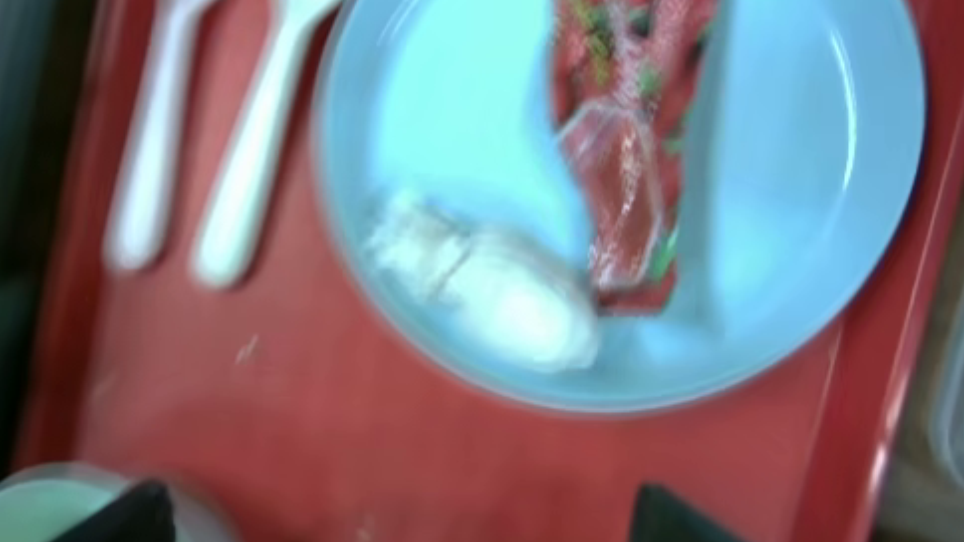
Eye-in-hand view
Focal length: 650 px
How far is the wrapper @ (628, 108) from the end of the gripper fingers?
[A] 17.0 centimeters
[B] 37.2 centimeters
A
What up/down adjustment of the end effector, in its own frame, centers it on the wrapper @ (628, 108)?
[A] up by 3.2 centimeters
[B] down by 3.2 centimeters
A
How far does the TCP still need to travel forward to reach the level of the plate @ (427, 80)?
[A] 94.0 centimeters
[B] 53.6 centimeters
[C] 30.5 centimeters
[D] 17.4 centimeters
D
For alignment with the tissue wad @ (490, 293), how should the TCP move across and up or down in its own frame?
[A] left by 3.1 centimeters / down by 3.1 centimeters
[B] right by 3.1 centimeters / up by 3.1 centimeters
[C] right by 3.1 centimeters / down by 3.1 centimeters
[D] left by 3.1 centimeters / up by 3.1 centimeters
C
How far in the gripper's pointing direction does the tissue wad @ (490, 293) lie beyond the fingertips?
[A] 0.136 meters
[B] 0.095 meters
A
